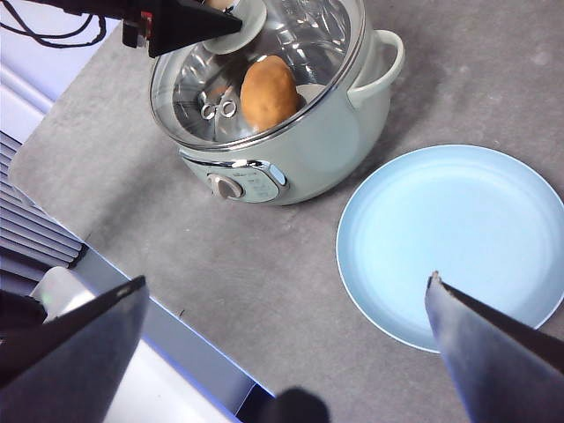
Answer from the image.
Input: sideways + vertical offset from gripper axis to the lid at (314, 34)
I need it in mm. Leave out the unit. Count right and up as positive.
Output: 29, 94
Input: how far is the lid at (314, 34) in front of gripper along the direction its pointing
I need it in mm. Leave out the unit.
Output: 375
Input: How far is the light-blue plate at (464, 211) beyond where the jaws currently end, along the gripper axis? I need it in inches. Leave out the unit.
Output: 9.6
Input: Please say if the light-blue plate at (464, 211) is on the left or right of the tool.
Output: right
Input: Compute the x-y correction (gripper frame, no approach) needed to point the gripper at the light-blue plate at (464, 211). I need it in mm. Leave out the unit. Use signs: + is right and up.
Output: 171, -69
